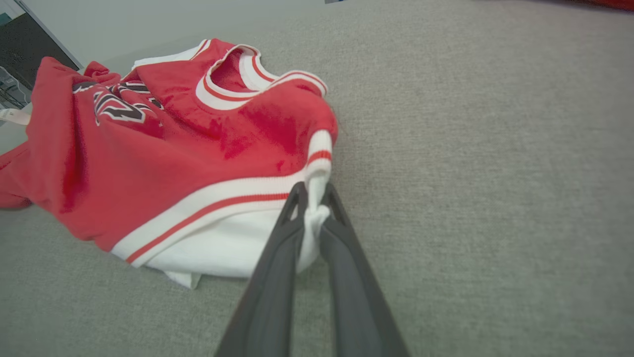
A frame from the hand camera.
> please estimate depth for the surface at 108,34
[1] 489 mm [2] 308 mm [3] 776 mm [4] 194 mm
[3]
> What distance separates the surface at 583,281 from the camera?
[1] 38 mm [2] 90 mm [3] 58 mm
[2]
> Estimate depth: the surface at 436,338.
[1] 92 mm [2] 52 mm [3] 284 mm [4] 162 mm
[1]
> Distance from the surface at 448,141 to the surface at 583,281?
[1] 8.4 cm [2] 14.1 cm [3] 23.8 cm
[1]
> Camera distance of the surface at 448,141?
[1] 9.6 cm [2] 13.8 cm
[2]
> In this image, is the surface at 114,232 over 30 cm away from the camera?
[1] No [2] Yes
[1]
